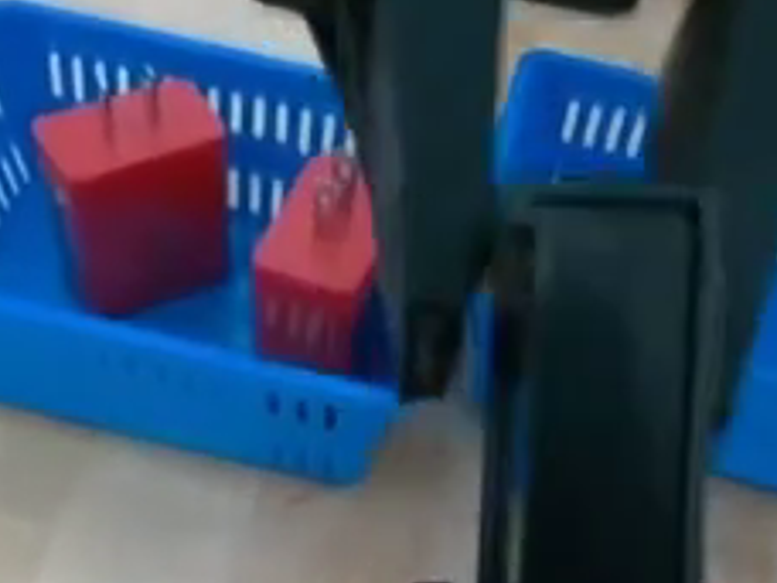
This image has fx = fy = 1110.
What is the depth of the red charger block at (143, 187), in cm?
31.0
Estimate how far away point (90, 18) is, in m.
0.317
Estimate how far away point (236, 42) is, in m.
0.411
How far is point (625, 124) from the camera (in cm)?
34.1
